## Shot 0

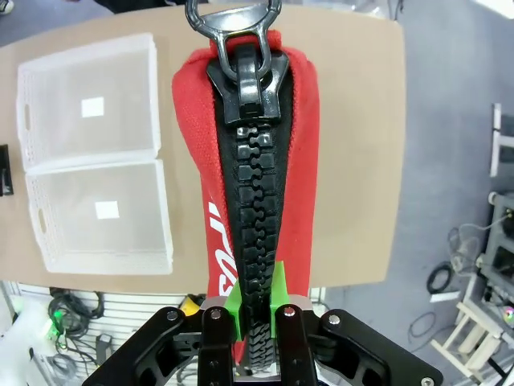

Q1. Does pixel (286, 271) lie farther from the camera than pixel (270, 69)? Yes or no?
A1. yes

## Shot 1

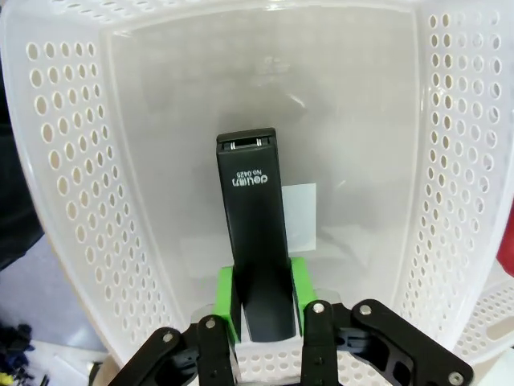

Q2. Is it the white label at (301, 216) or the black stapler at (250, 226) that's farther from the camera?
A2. the white label

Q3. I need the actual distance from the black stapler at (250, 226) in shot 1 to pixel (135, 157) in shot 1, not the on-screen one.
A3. 8.4 centimeters

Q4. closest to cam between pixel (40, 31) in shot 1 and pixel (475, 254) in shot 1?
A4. pixel (40, 31) in shot 1

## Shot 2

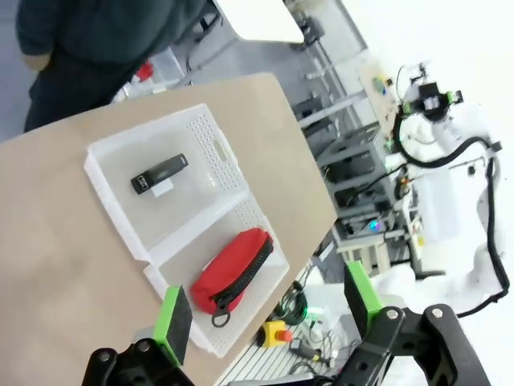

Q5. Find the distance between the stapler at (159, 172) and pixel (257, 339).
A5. 59.7 centimeters

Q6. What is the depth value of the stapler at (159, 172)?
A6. 51.3 centimeters

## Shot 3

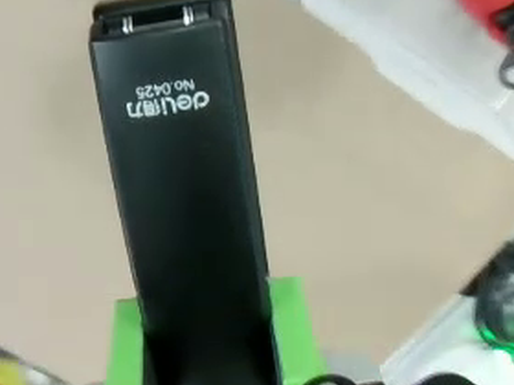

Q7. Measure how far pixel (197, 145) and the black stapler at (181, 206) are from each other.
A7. 1.3 centimeters

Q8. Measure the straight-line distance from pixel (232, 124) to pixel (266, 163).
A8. 40.1 centimeters

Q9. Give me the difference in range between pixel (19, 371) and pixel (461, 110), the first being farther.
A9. 118.5 centimeters

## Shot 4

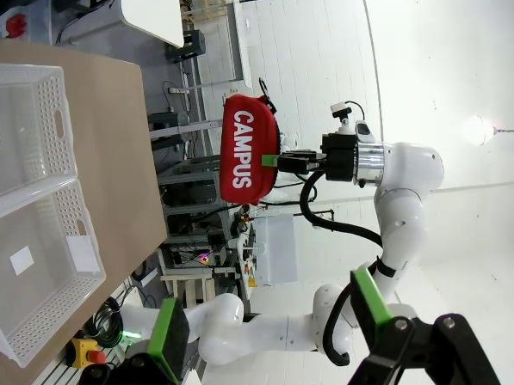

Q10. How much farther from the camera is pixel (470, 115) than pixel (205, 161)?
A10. 65.0 centimeters

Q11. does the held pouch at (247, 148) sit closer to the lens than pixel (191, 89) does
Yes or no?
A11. yes

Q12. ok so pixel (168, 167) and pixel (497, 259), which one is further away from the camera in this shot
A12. pixel (497, 259)

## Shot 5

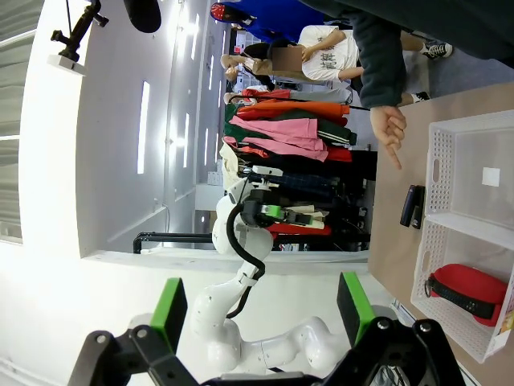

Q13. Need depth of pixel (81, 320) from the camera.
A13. 178.4 centimeters

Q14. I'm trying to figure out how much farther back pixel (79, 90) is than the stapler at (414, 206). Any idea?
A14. 93.2 centimeters

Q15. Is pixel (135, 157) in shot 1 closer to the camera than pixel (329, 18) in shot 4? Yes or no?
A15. yes

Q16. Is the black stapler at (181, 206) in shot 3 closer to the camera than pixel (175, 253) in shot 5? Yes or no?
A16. yes

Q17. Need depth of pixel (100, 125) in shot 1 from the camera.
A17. 13.7 centimeters

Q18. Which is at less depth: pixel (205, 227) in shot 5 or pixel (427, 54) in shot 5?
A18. pixel (427, 54) in shot 5

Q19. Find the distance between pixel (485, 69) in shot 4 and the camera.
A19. 340.8 centimeters

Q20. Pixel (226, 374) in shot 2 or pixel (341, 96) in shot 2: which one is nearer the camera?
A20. pixel (226, 374) in shot 2

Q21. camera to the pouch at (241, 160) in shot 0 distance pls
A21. 9.8 centimeters

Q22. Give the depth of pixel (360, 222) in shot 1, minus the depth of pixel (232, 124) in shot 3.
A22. 6.2 centimeters

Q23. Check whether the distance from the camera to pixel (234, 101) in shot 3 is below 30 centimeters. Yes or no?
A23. yes

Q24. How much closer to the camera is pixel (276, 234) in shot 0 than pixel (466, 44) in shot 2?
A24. 261.3 centimeters

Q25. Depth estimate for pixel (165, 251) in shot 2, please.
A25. 45.9 centimeters

